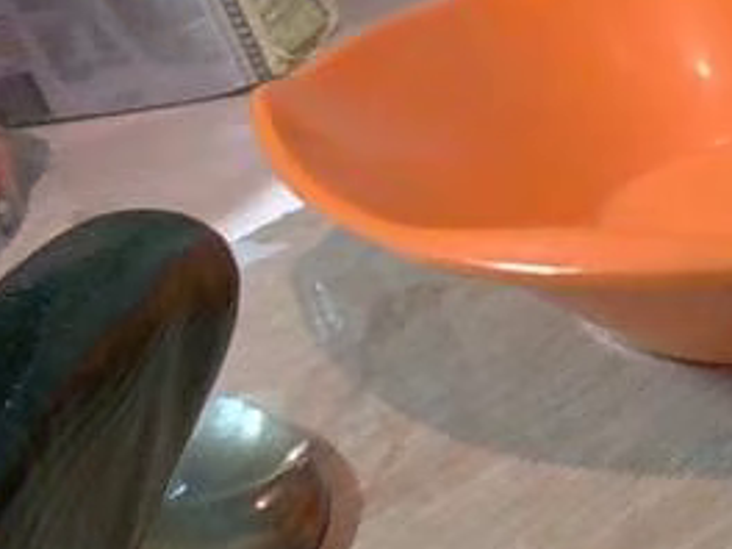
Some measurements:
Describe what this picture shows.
An orange bowl casts a shadow on a pale wood-grain surface, with a dark rounded object and a shiny curved one at the lower left and part of a greyish item at the top left.
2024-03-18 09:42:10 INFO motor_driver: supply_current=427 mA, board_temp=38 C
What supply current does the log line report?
427 mA
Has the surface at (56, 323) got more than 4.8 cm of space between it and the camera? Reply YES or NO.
YES
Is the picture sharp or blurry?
Somewhat blurry
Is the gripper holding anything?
Nothing that can be seen
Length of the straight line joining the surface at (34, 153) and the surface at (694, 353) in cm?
32.1 cm
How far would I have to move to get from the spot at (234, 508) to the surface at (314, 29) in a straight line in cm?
29.8 cm
